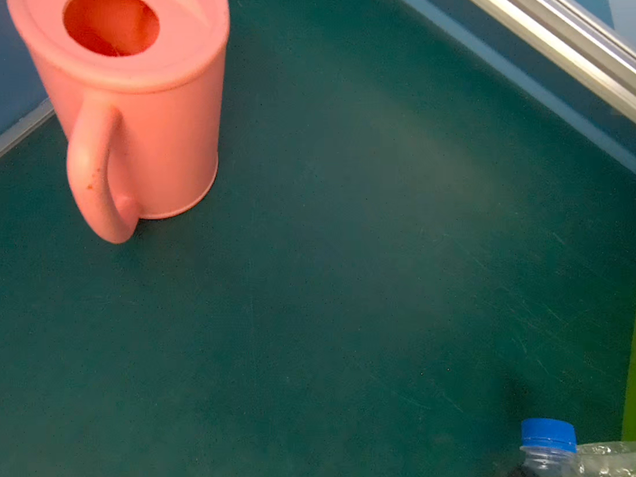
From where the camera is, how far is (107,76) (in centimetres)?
16.1

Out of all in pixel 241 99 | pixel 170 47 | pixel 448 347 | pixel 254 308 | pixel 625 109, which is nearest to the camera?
pixel 170 47

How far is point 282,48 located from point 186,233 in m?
0.184

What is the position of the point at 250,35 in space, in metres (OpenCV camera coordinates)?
(-0.060, -0.164, 0.346)

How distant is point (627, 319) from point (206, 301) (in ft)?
1.172

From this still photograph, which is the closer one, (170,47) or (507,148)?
(170,47)

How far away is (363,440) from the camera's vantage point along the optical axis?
247 millimetres

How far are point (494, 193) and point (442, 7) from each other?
181mm

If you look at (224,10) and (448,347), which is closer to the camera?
(224,10)

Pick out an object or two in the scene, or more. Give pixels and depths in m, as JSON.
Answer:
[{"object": "blue-capped bottle", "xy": [549, 437], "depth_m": 0.244}, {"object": "pink watering can", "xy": [122, 86], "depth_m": 0.163}]

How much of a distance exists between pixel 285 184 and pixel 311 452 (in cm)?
17.6

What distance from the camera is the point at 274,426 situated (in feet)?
0.771

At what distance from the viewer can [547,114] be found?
16.32 inches

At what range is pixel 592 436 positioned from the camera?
0.298 metres

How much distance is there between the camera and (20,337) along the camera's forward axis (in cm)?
21.4

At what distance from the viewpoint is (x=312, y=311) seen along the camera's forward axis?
10.60 inches

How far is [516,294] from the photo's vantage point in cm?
32.4

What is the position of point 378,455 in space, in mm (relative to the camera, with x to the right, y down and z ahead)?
(39, 132, 247)
